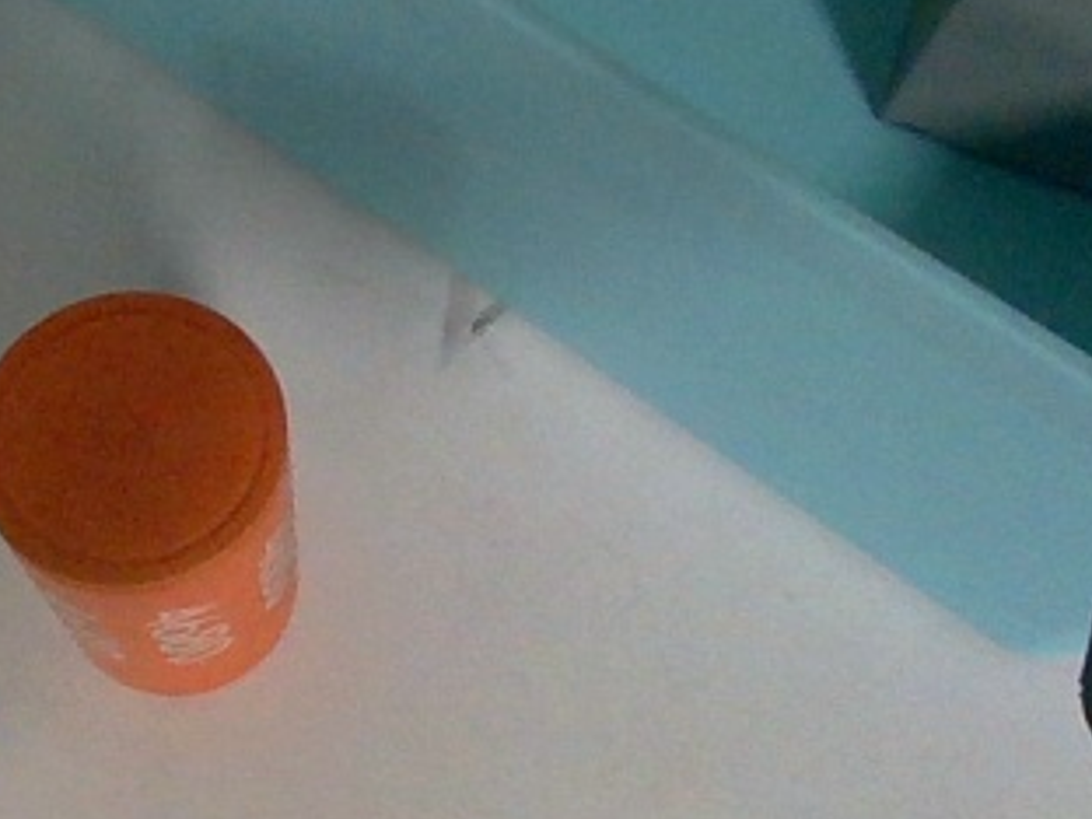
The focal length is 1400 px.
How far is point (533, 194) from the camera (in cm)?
24.8
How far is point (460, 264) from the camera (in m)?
0.296
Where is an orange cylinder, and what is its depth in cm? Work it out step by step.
Pixel: (127, 435)
Opposite edges: (34, 574), (282, 397)
Span in pixels = sqrt((282 - 34)^2 + (574 - 397)^2) = 305 px
True span: about 4.3 cm
Depth = focal length * true span / span in pixels = 1400 * 4.3 / 305 = 19.7 cm
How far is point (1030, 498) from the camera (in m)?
0.217
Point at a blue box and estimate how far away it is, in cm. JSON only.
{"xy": [586, 68], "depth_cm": 20.4}
